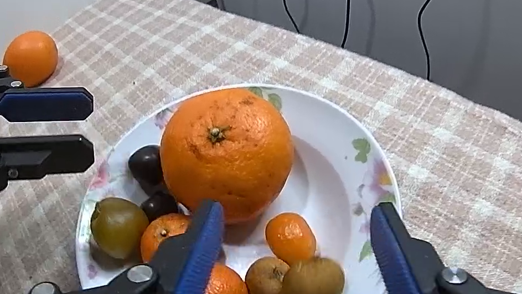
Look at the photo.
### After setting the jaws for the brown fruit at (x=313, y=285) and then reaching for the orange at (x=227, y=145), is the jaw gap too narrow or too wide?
too narrow

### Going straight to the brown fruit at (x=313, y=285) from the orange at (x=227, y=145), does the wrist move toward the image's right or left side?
right

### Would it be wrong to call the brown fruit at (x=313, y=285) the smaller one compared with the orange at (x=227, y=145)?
no

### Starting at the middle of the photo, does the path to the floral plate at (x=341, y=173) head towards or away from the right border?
towards

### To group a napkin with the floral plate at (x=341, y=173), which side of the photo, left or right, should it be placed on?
right

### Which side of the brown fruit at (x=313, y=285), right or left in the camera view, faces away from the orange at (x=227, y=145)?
right

